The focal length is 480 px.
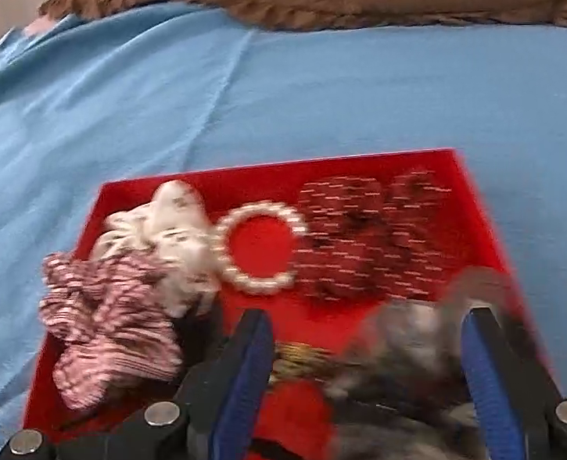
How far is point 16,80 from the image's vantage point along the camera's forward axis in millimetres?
521

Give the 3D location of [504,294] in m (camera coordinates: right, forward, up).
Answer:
(0.088, 0.178, -0.027)

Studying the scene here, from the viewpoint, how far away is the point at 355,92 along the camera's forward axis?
1.354ft

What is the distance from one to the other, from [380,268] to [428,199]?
0.167 feet

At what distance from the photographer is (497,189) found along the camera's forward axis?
302 millimetres

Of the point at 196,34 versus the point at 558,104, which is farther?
the point at 196,34

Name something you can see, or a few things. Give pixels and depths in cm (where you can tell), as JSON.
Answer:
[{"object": "grey scrunchie", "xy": [413, 415], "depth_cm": 16.4}, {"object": "pearl bracelet", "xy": [260, 282]}]

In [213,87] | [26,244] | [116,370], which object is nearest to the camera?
[116,370]

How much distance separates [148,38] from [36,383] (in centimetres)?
44.0

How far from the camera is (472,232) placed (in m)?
0.254

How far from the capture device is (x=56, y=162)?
1.288 ft

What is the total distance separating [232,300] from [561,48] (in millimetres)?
440

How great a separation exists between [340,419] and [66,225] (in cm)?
25.8

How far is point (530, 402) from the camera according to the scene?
73mm

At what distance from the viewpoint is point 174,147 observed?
0.385 metres

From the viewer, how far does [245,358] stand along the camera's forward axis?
3.83 inches

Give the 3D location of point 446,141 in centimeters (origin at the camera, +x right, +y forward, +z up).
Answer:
(12.2, 34.5, 6.7)

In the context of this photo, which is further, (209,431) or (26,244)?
(26,244)
